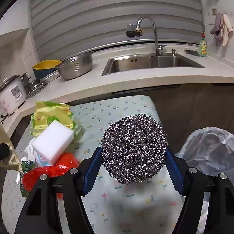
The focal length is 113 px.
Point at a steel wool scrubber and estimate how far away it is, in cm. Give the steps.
Pixel: (133, 149)
Endpoints: (102, 155), (167, 142)
Size in the image = √((167 - 102)² + (155 - 142)²) = 66 px
True size ≈ 6.7 cm
Depth = focal length · true size / size in the image = 113 · 6.7 / 66 = 11.5 cm
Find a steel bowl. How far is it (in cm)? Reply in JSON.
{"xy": [76, 66], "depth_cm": 51.2}
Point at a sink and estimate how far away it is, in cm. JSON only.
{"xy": [151, 61], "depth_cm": 80.0}
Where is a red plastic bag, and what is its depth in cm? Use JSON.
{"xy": [49, 170], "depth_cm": 17.0}
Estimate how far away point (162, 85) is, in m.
0.437
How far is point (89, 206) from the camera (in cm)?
16.7
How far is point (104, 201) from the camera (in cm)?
17.6
